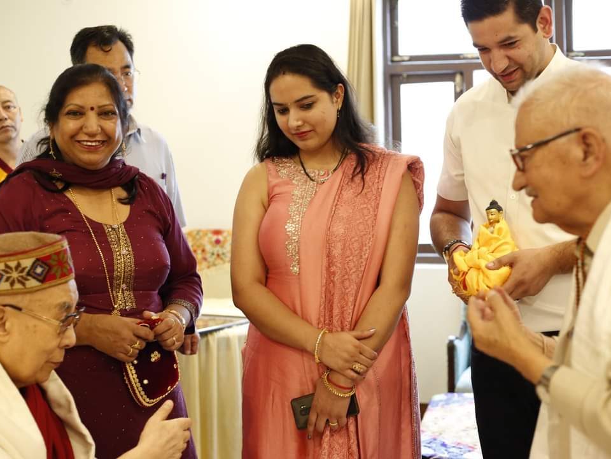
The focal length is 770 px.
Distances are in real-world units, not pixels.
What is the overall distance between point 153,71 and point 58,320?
525 centimetres

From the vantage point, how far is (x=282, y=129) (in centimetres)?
247

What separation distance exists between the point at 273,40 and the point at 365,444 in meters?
4.52

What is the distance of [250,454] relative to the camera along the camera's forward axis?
2471 mm

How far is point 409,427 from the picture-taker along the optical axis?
2.50 m

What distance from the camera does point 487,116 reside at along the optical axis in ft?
7.86

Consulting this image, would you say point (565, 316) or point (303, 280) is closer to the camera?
point (565, 316)

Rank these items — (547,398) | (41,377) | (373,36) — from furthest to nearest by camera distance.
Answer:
(373,36) → (41,377) → (547,398)

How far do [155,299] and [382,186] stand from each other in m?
0.80

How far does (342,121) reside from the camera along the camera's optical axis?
2.57m

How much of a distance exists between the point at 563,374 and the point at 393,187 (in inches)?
47.6

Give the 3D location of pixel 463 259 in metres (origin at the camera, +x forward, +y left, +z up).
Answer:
(2.16, -0.44, -0.08)

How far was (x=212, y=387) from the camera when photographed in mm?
4054

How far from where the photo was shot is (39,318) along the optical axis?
1.61m

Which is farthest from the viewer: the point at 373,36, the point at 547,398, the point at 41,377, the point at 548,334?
the point at 373,36

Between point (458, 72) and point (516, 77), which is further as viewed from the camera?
point (458, 72)

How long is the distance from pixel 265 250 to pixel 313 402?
1.62 feet

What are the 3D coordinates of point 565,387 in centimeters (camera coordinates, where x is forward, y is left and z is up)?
(131, -44, -27)

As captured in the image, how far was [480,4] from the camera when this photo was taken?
2.24m

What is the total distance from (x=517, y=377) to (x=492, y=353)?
80 centimetres

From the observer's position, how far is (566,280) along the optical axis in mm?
2156

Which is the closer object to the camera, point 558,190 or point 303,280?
point 558,190

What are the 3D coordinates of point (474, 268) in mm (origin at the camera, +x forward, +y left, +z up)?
(2102, -458, -106)
